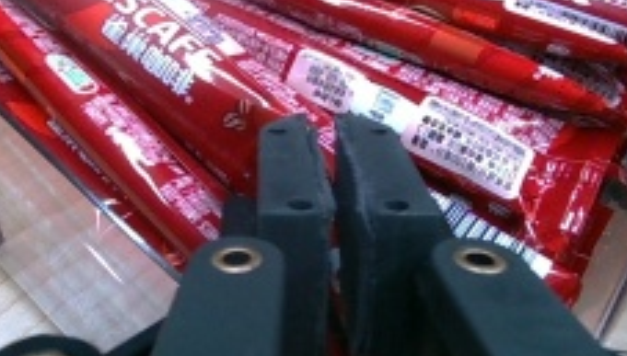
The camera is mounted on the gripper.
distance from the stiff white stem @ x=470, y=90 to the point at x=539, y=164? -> no stiff white stem visible
